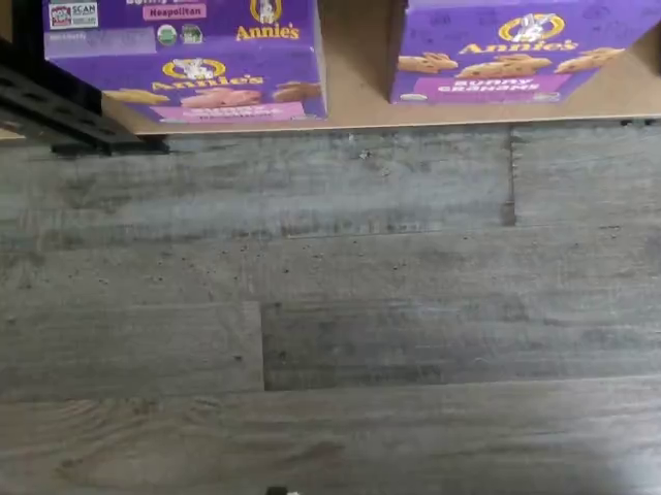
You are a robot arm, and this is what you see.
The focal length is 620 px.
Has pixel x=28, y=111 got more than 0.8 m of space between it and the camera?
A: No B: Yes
A

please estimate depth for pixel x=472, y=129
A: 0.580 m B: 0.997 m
A

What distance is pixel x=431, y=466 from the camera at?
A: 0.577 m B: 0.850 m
A

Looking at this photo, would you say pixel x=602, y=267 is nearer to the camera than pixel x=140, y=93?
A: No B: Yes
A

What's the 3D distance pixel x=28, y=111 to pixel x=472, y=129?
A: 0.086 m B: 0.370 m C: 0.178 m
B

